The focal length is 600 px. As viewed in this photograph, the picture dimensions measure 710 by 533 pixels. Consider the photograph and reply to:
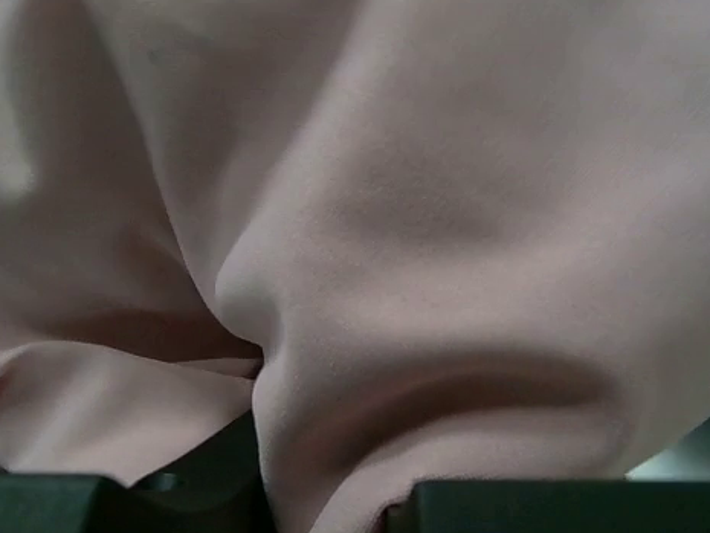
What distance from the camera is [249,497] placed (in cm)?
6.8

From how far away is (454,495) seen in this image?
32 millimetres

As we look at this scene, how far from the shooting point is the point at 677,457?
617 millimetres

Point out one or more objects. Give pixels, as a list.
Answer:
- pink cloth [483, 235]

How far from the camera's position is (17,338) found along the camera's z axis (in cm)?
14.4

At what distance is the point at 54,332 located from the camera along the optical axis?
0.475 feet

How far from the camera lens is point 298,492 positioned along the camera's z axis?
7.9 centimetres

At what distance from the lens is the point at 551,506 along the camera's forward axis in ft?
0.103

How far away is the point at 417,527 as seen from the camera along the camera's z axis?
3.1 cm
